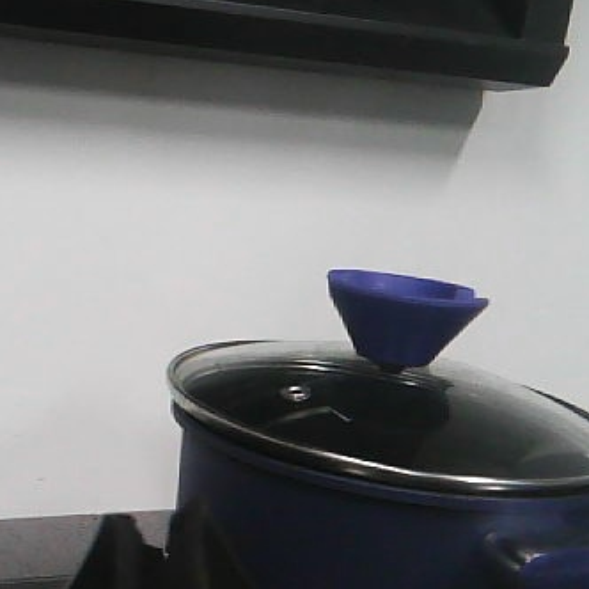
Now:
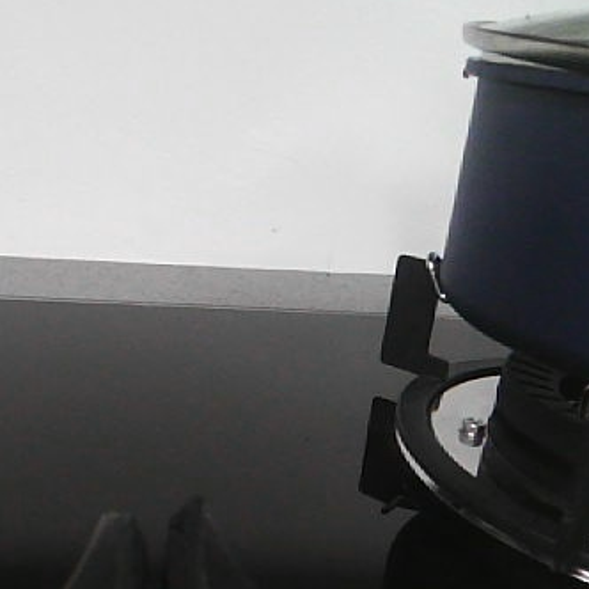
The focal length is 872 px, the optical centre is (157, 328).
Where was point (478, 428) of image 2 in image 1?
out of view
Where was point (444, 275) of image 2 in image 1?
hidden
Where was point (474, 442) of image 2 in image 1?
out of view
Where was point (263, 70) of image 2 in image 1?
[18, 335]
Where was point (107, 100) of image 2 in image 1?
out of view
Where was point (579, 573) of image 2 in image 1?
out of view
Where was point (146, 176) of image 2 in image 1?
out of view
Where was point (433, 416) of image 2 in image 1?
out of view
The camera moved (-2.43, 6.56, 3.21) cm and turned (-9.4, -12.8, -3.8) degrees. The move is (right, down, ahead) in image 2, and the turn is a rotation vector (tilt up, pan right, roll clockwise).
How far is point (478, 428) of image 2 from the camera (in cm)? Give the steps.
In image 1: out of view, so can't triangulate
Depth: about 33.3 cm
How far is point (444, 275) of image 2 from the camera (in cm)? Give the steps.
In image 1: hidden, so can't triangulate
Depth: about 32.0 cm
